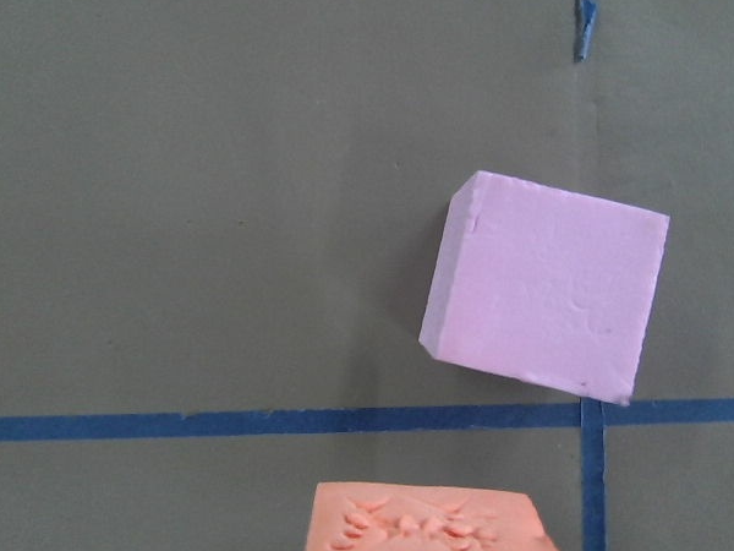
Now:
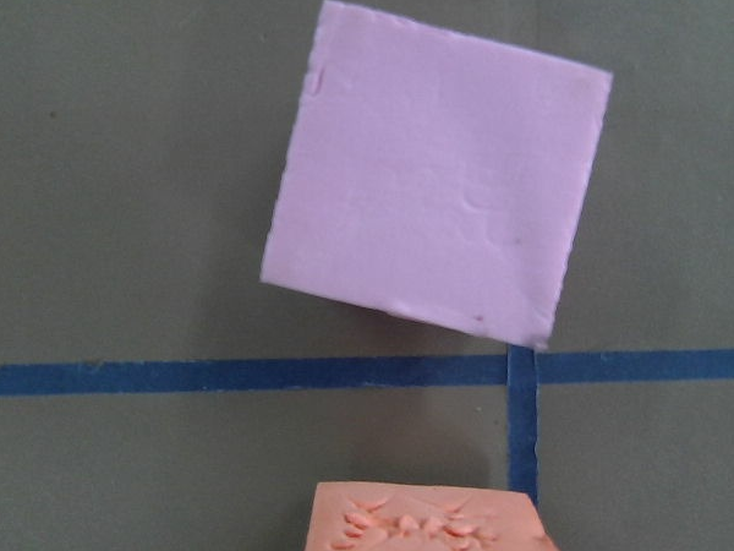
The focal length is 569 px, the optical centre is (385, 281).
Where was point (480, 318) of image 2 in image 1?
[584, 384]
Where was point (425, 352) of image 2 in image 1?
[517, 401]
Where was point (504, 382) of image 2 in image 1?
[578, 424]
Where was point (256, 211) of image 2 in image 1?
[389, 294]
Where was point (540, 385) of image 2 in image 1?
[606, 426]
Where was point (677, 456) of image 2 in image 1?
[713, 481]
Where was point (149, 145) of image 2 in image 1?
[310, 245]
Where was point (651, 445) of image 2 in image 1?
[693, 473]
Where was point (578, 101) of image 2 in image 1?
[647, 235]
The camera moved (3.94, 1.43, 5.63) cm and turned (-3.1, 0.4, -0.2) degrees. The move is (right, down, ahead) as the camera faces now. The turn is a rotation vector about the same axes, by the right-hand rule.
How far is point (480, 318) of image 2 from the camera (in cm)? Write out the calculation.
Match in image 1: (584, 384)
Lens distortion: small
Corrected for the turn = (584, 384) rotated by (3.1, -0.4, 0.2) degrees = (578, 353)
Disparity in x = 578 − 480 = 98 px
Pixels from centre = 578 − 385 = 193 px
Depth = (focal length × move right − pixels from centre × move ahead) ÷ disparity = (569 × 3.94 − 193 × 5.63) ÷ 98 = (2241.86 − 1086.59) ÷ 98 = 1155.27 ÷ 98 = 11.8 cm
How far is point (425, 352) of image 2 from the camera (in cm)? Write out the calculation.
Match in image 1: (517, 401)
Lens distortion: small
Corrected for the turn = (517, 401) rotated by (3.1, -0.4, 0.2) degrees = (511, 369)
Disparity in x = 511 − 425 = 86 px
Pixels from centre = 511 − 385 = 126 px
Depth = (focal length × move right − pixels from centre × move ahead) ÷ disparity = (569 × 3.94 − 126 × 5.63) ÷ 86 = (2241.86 − 709.38) ÷ 86 = 1532.48 ÷ 86 = 17.8 cm
